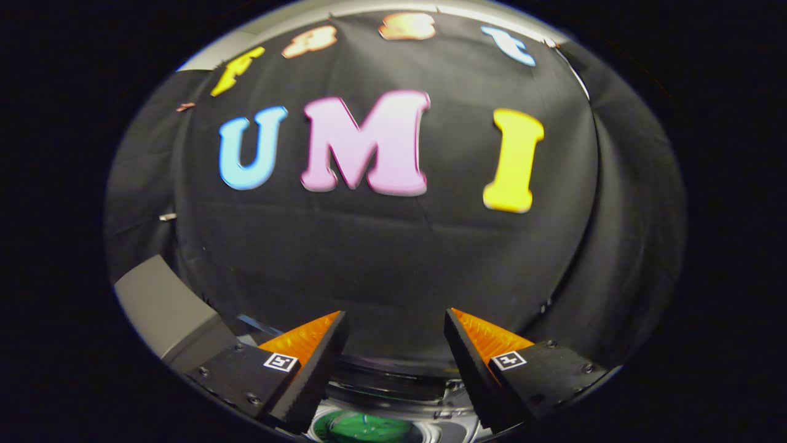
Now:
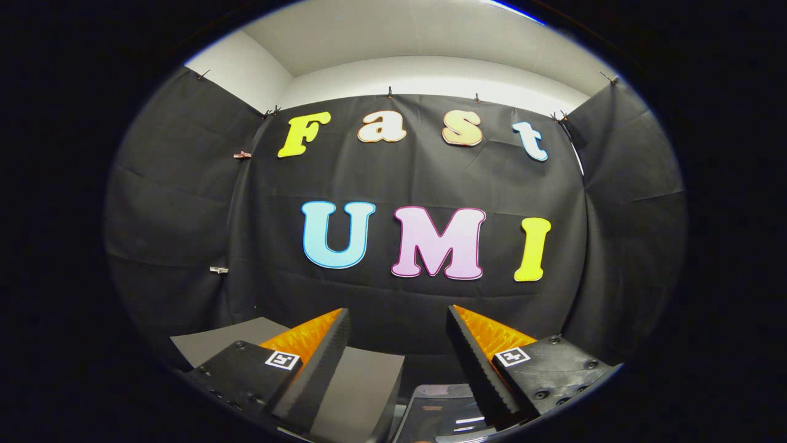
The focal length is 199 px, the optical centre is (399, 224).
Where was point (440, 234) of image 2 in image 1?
[360, 126]
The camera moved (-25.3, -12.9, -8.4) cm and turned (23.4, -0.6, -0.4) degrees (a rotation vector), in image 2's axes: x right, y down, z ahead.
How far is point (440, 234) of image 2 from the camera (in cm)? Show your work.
In image 1: (360, 126)
Lens distortion: too large to triangulate
Depth ≈ 66.7 cm
